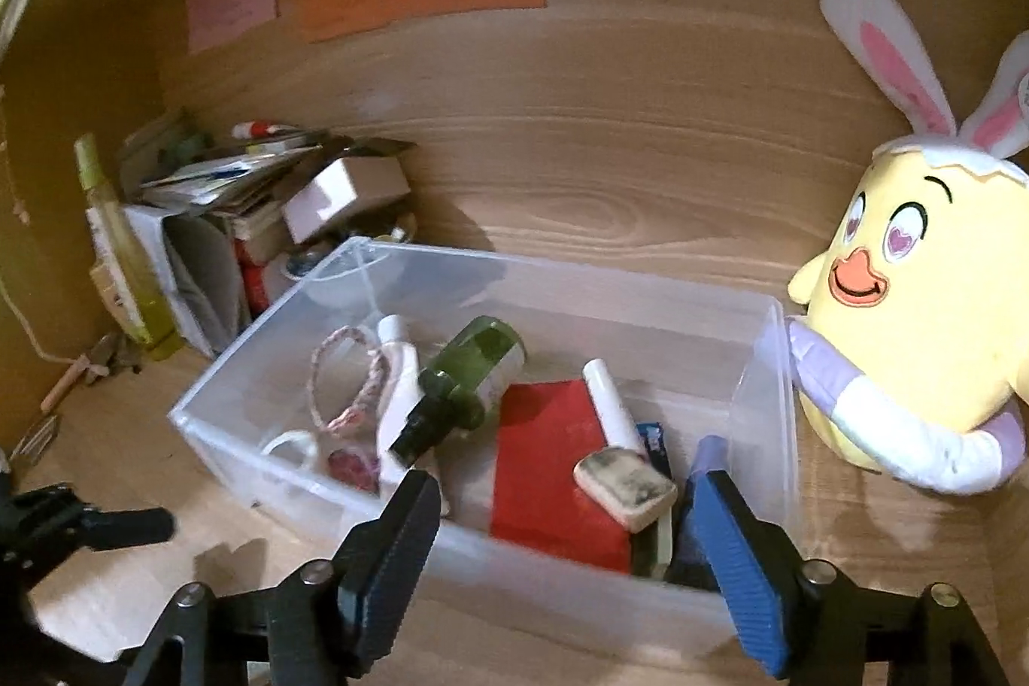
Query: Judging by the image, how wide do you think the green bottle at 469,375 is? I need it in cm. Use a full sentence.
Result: The real width of the green bottle at 469,375 is roughly 4.1 cm.
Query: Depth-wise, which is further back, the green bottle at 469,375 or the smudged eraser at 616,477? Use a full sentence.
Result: Of the green bottle at 469,375 and the smudged eraser at 616,477, the camera is farther from the green bottle.
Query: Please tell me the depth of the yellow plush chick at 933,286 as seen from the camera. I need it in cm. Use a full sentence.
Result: The yellow plush chick at 933,286 has a depth from the camera of 14.4 cm.
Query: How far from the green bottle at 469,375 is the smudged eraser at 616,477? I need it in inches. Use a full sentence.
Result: The actual distance between the smudged eraser at 616,477 and the green bottle at 469,375 is close to 3.7 in.
